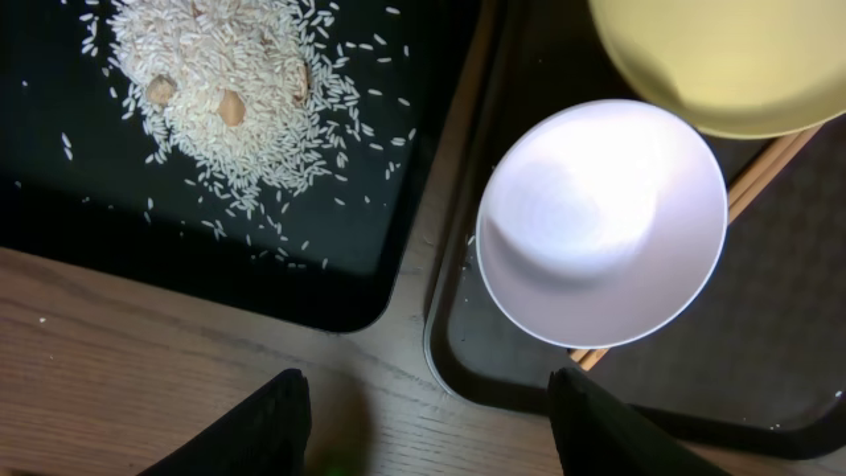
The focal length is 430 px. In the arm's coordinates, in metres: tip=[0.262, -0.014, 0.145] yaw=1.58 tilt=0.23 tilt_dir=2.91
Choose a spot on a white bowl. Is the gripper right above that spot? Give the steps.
White bowl: pixel (603, 218)
Spot straight below the gripper: (410, 238)
Offset right in the image ≈ 0.109 m
Offset up in the image ≈ 0.011 m
Image right, in the arm's axes = (cos(yaw), sin(yaw)) = (cos(1.58), sin(1.58)) = (-0.009, 1.000)
Image up, in the arm's axes = (-sin(yaw), cos(yaw)) = (-1.000, -0.009)
Move = offset right × image right + offset up × image up = 0.109 × (-0.009, 1.000) + 0.011 × (-1.000, -0.009) = (-0.012, 0.109) m
New position = tip + move = (0.262, -0.014) + (-0.012, 0.109) = (0.250, 0.095) m
Length of the move = √((-0.012)² + 0.109²) = 0.110 m
Lined up (within 0.02 m)? 0.110 ≥ 0.02, so no
